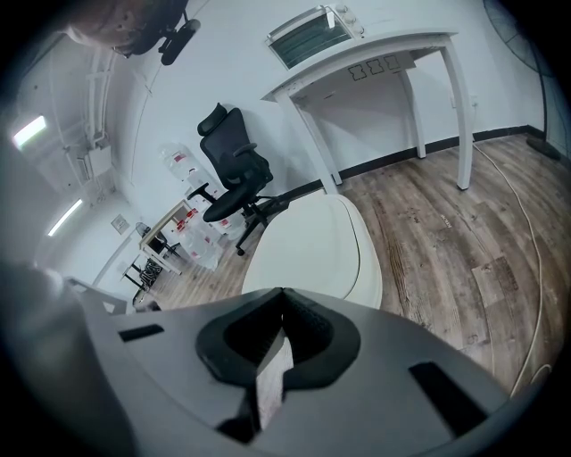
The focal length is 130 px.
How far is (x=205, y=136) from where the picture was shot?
3.210ft

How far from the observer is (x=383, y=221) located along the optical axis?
59.1cm

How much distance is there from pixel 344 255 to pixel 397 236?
1.747 ft

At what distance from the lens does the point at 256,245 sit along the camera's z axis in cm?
106.4

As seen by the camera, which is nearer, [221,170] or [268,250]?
[268,250]

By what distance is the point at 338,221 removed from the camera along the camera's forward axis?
0.21 meters

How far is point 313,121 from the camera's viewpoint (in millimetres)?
833

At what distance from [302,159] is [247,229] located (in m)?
0.75

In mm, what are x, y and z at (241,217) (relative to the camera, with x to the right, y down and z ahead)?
(-480, -70, 1390)

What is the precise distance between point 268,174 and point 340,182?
599mm

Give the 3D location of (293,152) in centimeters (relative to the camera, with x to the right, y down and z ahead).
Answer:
(5.8, -60.3, 104.8)

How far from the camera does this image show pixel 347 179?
103.9 cm

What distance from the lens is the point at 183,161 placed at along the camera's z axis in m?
1.19

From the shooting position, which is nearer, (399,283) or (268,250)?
(268,250)

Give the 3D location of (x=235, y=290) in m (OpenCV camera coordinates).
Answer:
(-0.343, 0.447, 0.813)

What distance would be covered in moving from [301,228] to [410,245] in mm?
520

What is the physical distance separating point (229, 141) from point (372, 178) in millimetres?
1159

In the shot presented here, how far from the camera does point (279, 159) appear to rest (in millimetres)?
1119

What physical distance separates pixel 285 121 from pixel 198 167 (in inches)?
43.70

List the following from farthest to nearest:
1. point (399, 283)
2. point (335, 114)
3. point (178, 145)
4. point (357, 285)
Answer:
point (178, 145) → point (335, 114) → point (399, 283) → point (357, 285)

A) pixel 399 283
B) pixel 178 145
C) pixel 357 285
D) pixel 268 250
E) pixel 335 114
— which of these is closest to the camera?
pixel 357 285

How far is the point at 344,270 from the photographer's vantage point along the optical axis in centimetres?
14.9

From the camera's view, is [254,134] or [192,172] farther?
[192,172]
